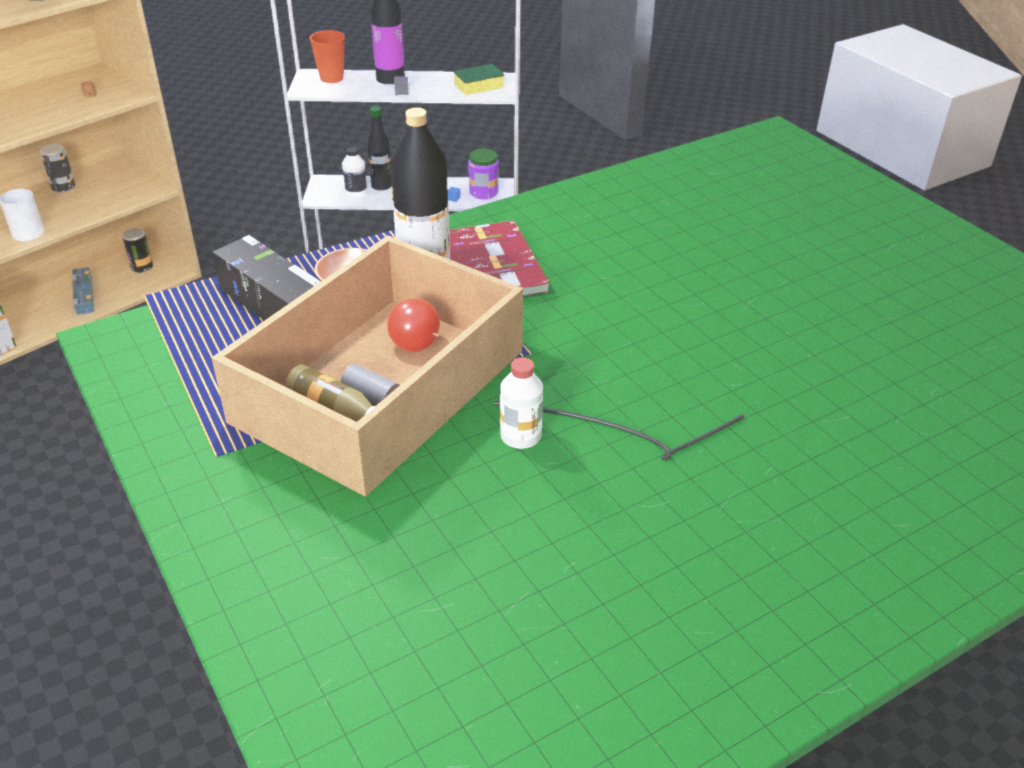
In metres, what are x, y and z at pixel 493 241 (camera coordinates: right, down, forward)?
(-0.033, -0.253, 1.838)

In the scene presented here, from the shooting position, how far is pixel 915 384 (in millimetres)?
1577

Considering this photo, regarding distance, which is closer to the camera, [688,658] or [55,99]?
[688,658]

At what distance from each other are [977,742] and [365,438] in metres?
1.39

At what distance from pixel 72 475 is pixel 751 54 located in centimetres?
330.9

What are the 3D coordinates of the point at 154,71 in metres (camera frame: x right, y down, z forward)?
(-0.937, -0.819, 2.714)

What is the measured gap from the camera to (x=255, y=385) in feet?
4.56

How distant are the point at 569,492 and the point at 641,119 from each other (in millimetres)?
2693

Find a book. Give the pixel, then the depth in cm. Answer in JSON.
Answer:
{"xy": [499, 255], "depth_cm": 180.3}

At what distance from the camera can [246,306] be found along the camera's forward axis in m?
1.70

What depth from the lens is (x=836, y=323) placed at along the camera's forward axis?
5.558 ft

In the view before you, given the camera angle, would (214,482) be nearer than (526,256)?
Yes

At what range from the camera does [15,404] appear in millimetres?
2680

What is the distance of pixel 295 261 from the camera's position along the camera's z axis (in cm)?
181.5

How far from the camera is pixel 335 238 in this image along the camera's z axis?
330.5cm

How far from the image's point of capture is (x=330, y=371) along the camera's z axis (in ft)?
5.18

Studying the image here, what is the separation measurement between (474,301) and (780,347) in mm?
491

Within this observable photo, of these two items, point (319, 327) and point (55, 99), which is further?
point (55, 99)
